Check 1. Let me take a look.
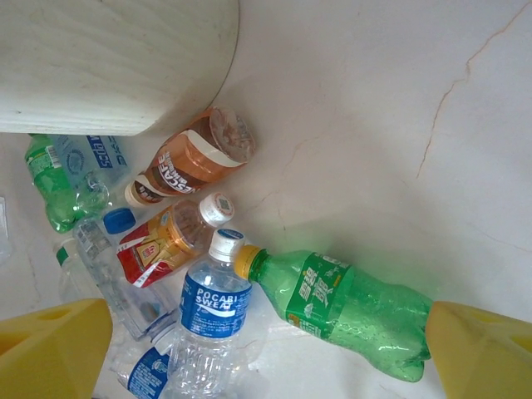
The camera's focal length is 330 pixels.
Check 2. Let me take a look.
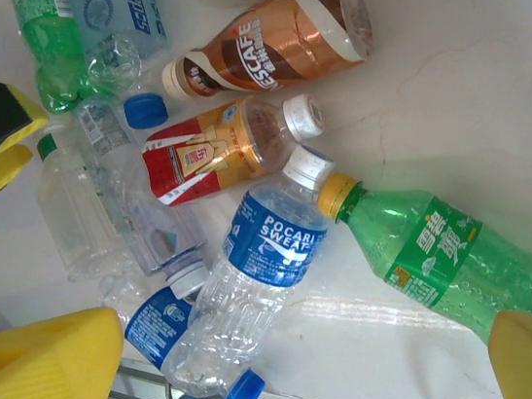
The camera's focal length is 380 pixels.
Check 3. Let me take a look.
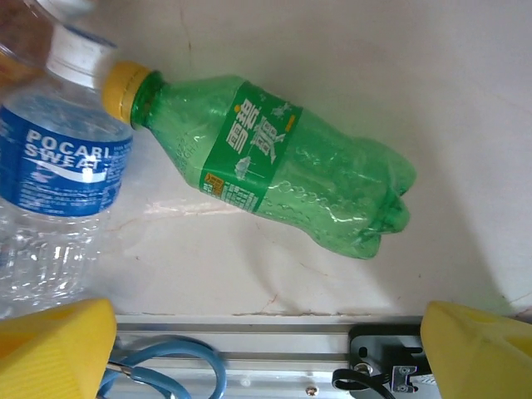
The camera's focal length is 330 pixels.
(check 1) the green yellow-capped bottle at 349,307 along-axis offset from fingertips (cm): 10
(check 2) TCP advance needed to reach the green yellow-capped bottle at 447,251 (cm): 10
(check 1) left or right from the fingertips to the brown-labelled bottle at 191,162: left
